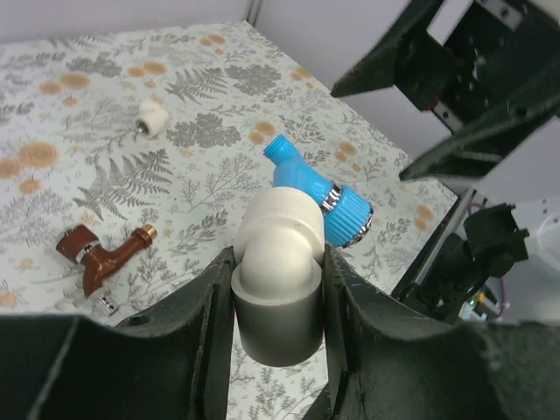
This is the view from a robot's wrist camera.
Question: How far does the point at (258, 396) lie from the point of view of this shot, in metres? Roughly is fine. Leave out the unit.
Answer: 0.37

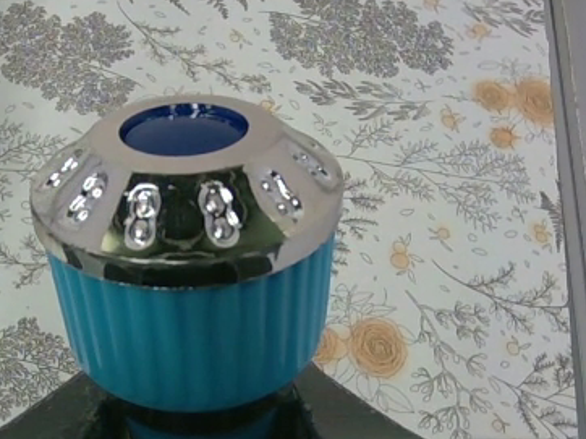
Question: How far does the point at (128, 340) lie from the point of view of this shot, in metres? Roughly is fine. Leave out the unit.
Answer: 0.08

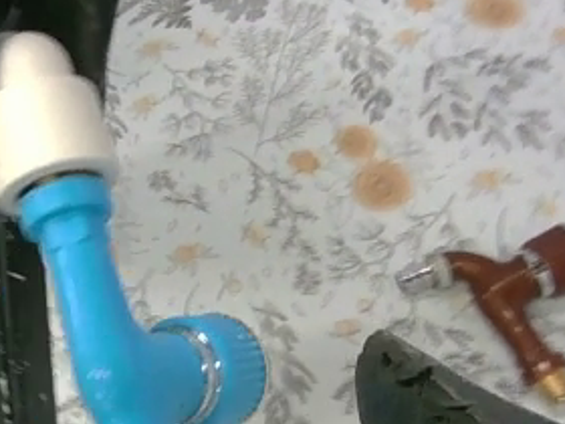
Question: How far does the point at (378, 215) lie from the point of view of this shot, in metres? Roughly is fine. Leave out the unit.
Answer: 0.53

